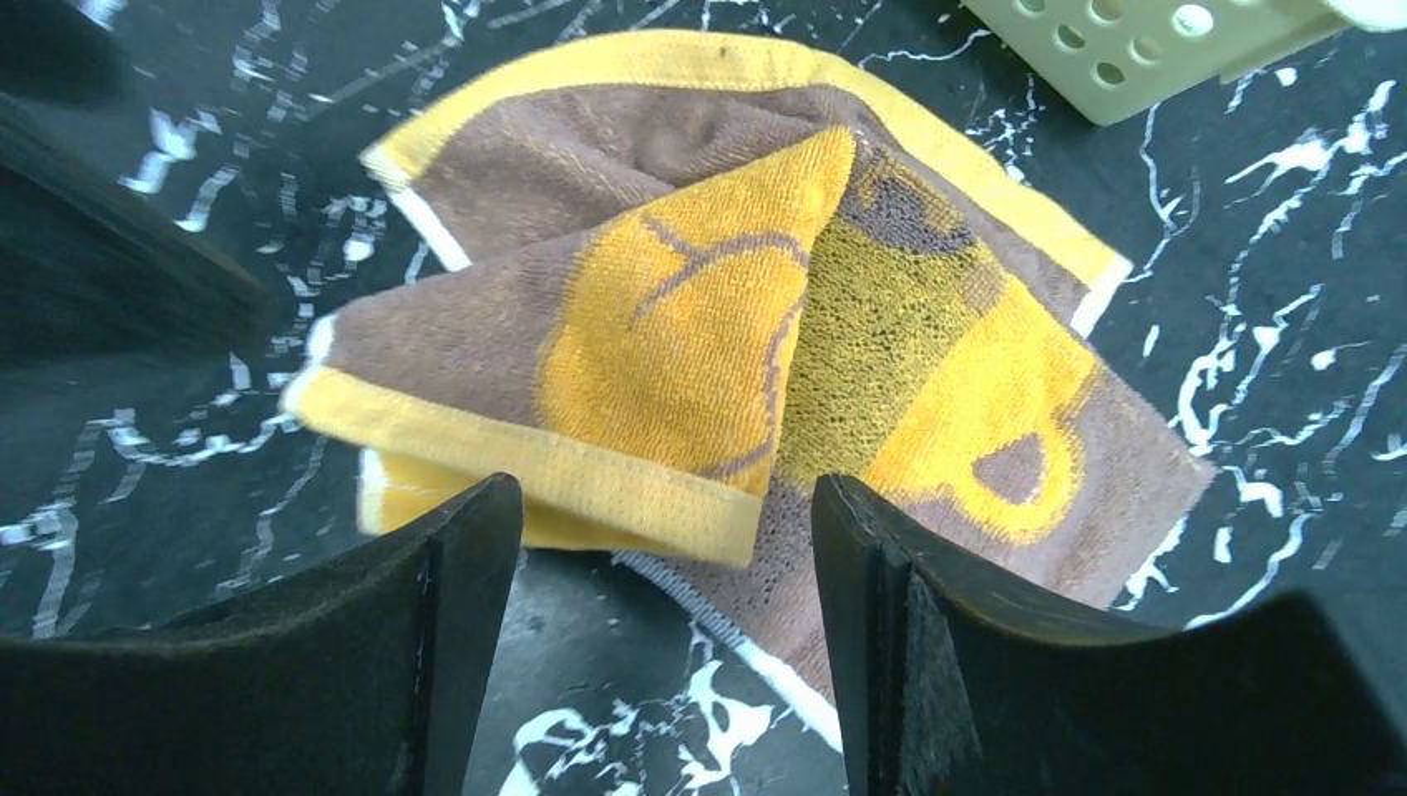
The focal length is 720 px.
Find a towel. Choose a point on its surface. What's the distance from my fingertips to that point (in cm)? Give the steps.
Where the fingertips would meet: pixel (664, 488), depth ≈ 14.9 cm
Towel: pixel (759, 299), depth ≈ 16.1 cm
Ahead = object depth - fingertip depth = 16.1 - 14.9 = 1.2 cm
Right of the fingertips ≈ 2.0 cm
Down from the fingertips ≈ -4.1 cm
Total distance = sqrt(ahead^2 + right^2 + down^2) = sqrt(1.2^2 + 2.0^2 + (-4.1)^2) = 4.7 cm
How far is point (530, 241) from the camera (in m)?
0.196
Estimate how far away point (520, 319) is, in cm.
17.6
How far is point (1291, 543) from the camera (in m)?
0.228
